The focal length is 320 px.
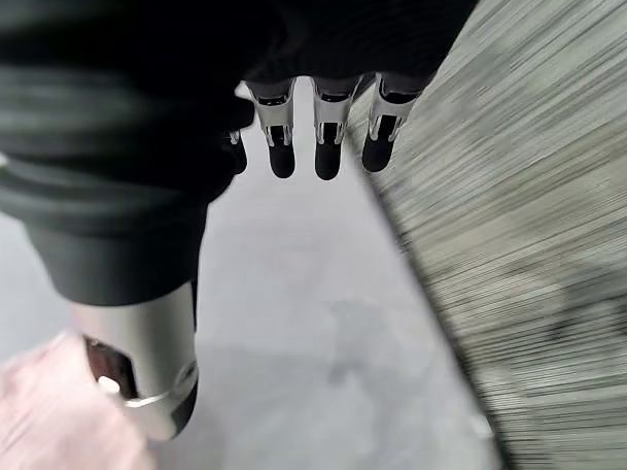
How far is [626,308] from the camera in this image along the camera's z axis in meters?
0.526

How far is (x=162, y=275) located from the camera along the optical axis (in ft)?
0.245

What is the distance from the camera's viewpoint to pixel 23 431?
0.786ft

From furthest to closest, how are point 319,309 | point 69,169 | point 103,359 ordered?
point 319,309 > point 103,359 > point 69,169

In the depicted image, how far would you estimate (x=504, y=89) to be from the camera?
655mm

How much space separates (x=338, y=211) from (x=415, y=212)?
215 millimetres

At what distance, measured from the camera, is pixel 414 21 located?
0.229 ft

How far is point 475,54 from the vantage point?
695mm

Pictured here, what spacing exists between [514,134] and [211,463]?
717 mm

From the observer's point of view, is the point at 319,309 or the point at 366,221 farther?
the point at 366,221

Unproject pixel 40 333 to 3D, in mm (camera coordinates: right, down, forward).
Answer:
(-248, 89, 281)

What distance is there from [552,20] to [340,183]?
1.513 ft

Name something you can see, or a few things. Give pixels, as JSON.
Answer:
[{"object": "towel", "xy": [56, 425]}]

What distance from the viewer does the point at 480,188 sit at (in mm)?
680

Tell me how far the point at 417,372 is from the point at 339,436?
22.9 centimetres

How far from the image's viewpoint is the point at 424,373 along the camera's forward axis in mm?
614

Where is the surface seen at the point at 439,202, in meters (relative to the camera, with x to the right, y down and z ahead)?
(0.276, -0.071, 0.738)

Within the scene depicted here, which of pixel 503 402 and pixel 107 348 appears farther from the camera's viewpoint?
pixel 503 402
